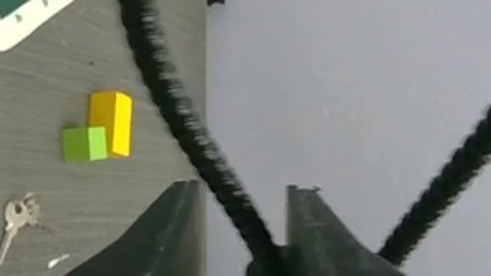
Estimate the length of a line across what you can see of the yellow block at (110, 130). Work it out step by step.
Actual span ≈ 5.3 cm
Opposite edges: (110, 92), (110, 155)
Span in pixels = 155 − 92 = 63 px
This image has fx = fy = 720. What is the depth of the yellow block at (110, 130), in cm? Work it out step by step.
Distance from the camera = focal length × actual span / span in pixels = 720 × 5.3 / 63 = 60.6 cm
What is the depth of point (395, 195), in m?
0.797
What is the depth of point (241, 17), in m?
0.875
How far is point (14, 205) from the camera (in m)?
0.493
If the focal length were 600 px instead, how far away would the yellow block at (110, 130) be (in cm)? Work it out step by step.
Distance from the camera = focal length × actual span / span in pixels = 600 × 5.3 / 63 = 50.5 cm
